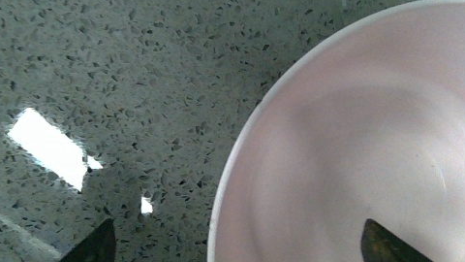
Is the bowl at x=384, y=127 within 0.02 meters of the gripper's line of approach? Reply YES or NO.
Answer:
NO.
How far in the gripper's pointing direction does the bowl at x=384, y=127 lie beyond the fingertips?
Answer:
Around 0.038 meters.
